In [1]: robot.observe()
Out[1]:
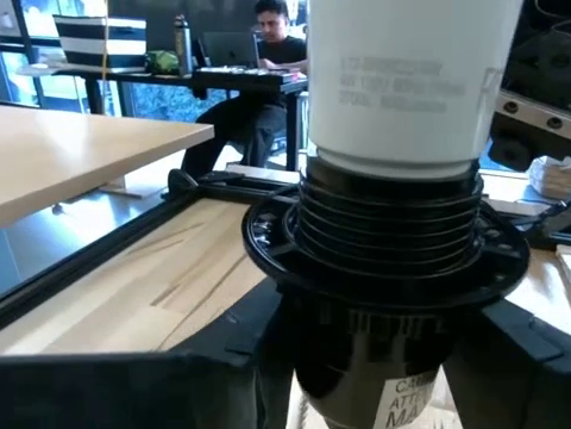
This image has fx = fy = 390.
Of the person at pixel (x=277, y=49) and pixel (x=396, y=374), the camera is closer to pixel (x=396, y=374).
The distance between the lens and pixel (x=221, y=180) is 67.5 cm.
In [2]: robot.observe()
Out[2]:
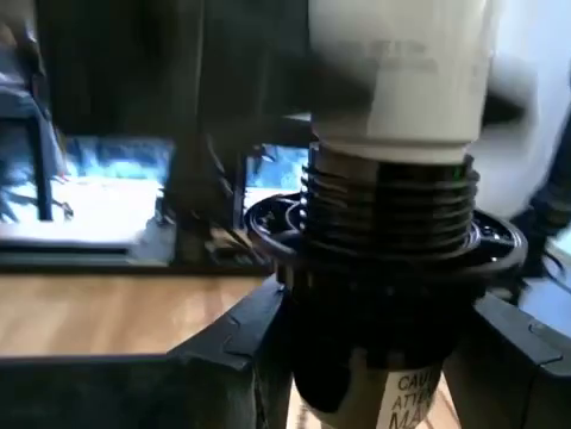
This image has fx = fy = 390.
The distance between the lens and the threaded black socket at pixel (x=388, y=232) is 7.0 cm.
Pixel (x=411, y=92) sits 6.3 cm from the camera.
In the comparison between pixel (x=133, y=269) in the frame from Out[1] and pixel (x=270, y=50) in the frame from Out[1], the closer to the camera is pixel (x=133, y=269) in the frame from Out[1].
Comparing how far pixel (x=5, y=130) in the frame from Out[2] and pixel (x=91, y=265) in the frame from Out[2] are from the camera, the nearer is pixel (x=91, y=265) in the frame from Out[2].
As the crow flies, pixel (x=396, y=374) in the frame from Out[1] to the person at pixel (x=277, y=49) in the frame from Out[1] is 268.3 cm.
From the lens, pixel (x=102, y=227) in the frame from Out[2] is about 66.0 cm away.
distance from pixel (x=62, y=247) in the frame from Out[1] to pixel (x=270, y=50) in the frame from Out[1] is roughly 167.0 cm
